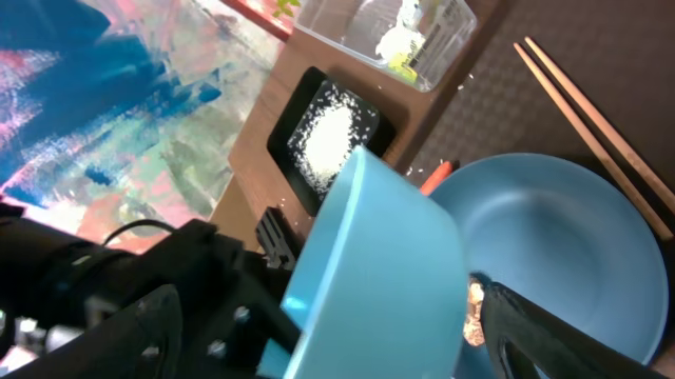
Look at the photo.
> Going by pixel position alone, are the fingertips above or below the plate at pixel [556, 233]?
below
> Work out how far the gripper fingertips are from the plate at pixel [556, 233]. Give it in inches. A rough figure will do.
11
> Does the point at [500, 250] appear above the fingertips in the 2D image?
yes
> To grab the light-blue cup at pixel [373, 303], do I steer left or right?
right
